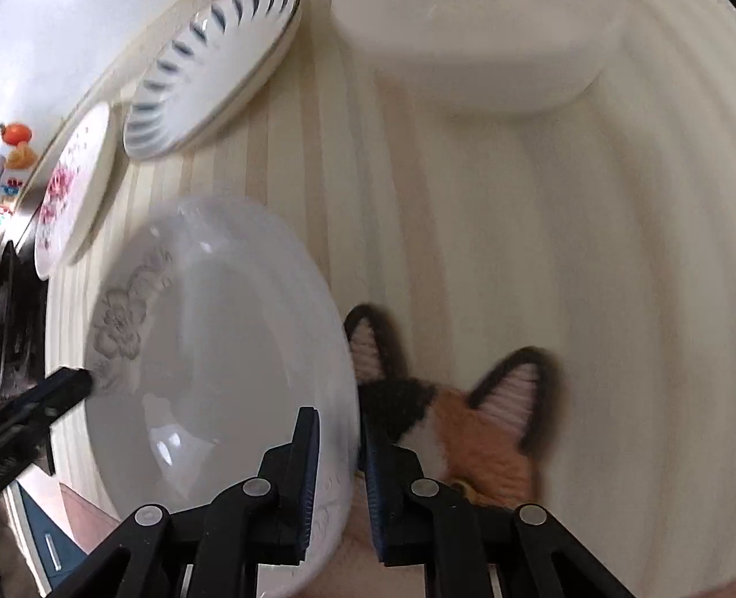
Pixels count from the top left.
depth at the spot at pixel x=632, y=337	11.1 centimetres
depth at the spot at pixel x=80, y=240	26.5 centimetres
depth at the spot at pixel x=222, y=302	16.1 centimetres
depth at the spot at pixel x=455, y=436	13.2 centimetres
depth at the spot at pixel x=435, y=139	15.3 centimetres
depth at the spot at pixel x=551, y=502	11.3 centimetres
